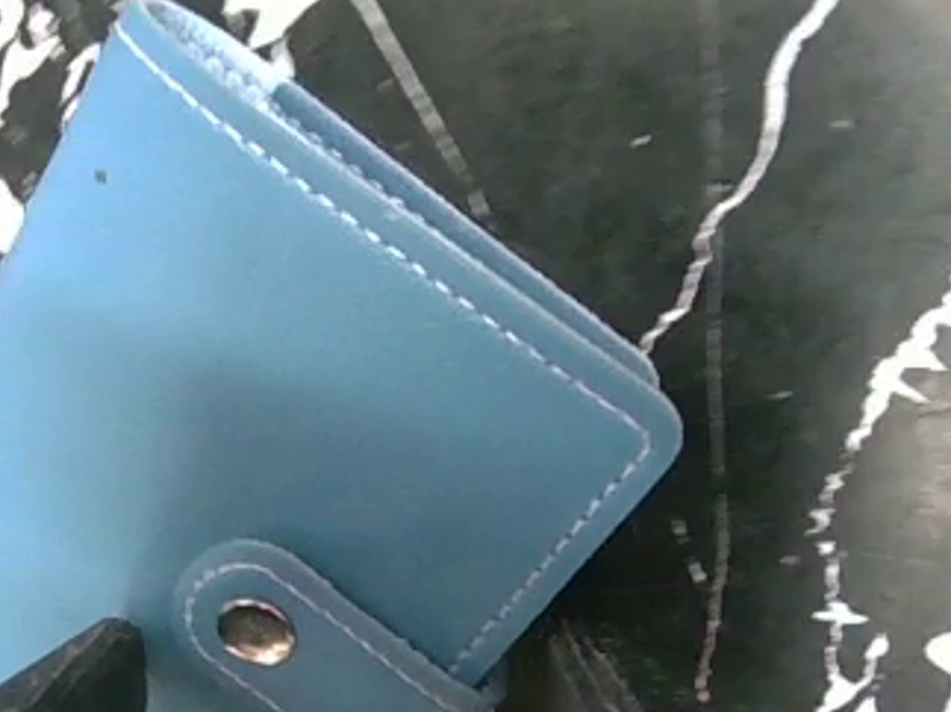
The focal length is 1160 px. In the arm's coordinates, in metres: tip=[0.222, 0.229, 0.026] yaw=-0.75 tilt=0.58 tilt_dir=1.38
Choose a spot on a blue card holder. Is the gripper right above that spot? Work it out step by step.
Blue card holder: at (266, 416)
Going straight down, the gripper lands at: (339, 638)
Error right in the picture ≈ -0.006 m
Error up in the picture ≈ 0.031 m
Picture right, in the arm's axes = (cos(yaw), sin(yaw)) = (cos(-0.75), sin(-0.75)) = (0.732, -0.682)
Picture up, in the arm's axes = (-sin(yaw), cos(yaw)) = (0.682, 0.732)
Move = error right · picture right + error up · picture up = -0.006 · (0.732, -0.682) + 0.031 · (0.682, 0.732) = (0.017, 0.027) m
Target = tip + move = (0.222, 0.229) + (0.017, 0.027) = (0.239, 0.256) m
Distance to move = √(0.017² + 0.027²) = 0.032 m
Lined up (within 0.02 m)? 0.032 ≥ 0.02, so no
